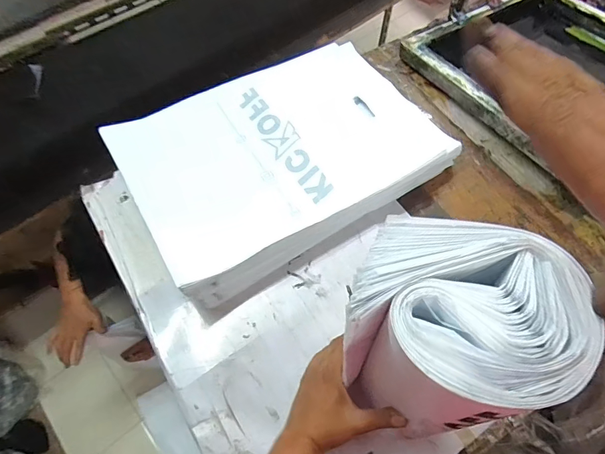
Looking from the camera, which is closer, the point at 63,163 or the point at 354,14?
the point at 63,163

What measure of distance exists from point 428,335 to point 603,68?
990 mm

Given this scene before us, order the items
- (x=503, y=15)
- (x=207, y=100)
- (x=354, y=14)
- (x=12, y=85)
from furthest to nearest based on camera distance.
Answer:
(x=354, y=14), (x=12, y=85), (x=503, y=15), (x=207, y=100)

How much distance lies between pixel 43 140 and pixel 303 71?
1.077 meters

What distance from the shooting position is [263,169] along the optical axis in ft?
2.325

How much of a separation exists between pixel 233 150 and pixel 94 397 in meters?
1.145

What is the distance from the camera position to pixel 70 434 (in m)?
1.353

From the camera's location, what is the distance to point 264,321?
620mm

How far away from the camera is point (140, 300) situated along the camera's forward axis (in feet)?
2.129

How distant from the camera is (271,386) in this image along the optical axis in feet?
1.902

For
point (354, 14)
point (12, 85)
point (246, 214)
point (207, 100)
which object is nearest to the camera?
point (246, 214)

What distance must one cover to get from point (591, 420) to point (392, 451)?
1.472 ft

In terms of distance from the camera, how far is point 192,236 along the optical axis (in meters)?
0.630

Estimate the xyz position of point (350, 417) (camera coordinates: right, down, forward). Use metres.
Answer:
(0.056, 0.219, 0.465)

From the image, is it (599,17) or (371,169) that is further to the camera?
(599,17)

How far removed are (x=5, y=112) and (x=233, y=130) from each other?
102.4 centimetres

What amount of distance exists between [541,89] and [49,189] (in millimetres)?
1653

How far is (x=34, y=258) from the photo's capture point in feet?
4.905

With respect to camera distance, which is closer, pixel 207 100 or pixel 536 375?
pixel 536 375

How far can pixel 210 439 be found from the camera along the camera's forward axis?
548 millimetres

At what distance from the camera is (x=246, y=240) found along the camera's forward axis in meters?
0.626

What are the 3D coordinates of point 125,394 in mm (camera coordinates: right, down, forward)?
(-606, 573, 1426)

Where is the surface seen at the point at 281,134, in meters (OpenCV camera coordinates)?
(-0.037, -0.166, 0.735)
